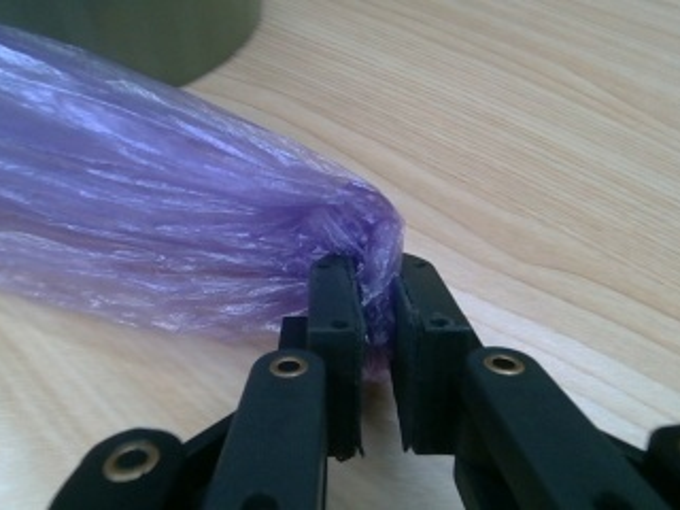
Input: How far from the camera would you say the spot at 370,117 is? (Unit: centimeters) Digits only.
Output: 17.2
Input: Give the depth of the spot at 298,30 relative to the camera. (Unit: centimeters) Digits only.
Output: 20.5
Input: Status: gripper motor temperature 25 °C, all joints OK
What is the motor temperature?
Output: 25 °C
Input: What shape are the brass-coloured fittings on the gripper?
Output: Round, like rings
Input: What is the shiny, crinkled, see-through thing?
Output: A thin plastic bag
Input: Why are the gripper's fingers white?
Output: They aren't white; they're black.
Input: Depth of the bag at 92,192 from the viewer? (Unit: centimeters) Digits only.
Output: 11.8
